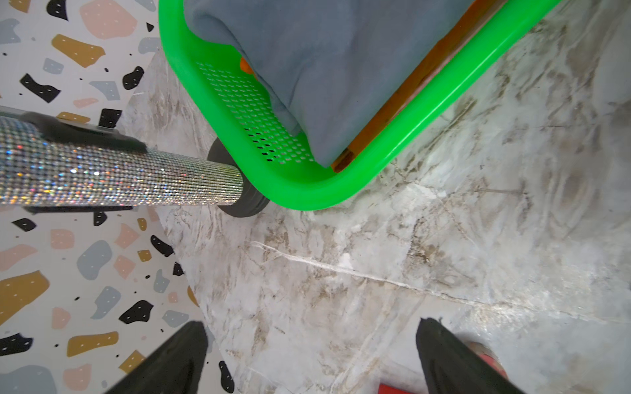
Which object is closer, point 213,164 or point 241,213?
point 213,164

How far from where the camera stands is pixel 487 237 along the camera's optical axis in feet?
0.644

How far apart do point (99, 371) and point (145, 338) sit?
0.054 metres

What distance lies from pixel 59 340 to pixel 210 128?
306mm

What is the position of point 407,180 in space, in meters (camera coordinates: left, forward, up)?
(-0.090, 0.221, 0.015)

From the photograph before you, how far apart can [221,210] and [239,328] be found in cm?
15.9

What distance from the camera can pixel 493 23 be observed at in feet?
0.375

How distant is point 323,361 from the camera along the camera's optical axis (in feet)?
0.855

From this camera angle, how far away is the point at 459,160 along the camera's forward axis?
204mm

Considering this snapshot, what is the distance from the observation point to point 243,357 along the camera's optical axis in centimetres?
31.0

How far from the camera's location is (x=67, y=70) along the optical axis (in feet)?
1.128

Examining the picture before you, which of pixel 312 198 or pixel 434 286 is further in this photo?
pixel 434 286

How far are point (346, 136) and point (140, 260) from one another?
0.411 metres

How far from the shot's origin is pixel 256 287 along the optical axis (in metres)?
0.299

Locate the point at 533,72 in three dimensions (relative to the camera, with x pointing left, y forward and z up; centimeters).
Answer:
(-17.4, 18.3, 9.3)

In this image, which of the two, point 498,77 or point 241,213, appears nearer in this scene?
point 498,77

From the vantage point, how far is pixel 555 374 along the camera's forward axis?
179mm
